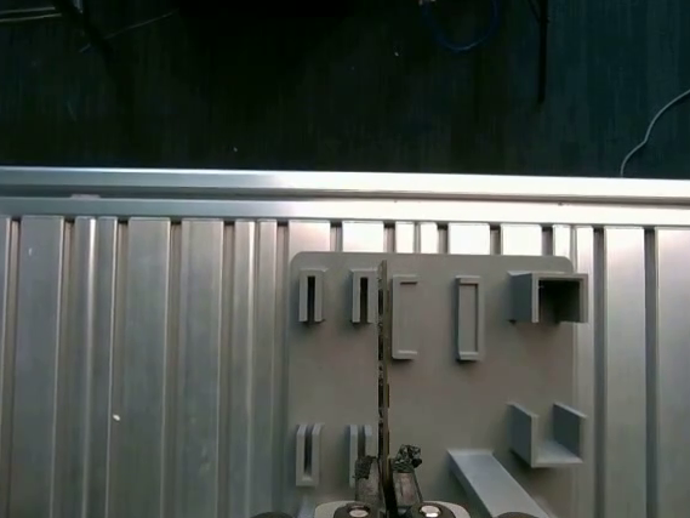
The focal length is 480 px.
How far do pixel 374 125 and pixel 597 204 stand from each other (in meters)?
0.907

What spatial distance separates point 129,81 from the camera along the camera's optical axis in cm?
121.3

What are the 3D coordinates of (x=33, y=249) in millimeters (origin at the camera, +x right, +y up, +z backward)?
(-228, 7, -352)

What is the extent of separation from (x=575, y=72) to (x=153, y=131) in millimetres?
1084

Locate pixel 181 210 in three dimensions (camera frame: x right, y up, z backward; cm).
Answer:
(-12.0, 3.6, -35.6)

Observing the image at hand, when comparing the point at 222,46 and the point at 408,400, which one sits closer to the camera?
the point at 408,400

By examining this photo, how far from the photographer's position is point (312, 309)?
33.2cm

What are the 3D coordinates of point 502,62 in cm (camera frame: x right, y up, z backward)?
(40.3, 50.2, -123.2)

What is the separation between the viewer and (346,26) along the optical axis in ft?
4.045

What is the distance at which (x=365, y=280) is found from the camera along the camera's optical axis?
333 millimetres

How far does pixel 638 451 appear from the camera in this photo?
0.346 m

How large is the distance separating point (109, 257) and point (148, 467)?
155mm

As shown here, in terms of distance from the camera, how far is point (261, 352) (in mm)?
348

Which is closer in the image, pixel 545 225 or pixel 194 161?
pixel 545 225

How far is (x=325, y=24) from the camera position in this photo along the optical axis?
123.2 centimetres

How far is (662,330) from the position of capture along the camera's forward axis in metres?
0.354

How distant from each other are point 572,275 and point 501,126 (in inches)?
39.37

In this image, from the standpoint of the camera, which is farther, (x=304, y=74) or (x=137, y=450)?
(x=304, y=74)

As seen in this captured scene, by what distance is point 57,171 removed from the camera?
356 millimetres

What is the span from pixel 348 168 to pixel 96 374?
0.930 metres

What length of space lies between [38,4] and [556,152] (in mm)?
1359
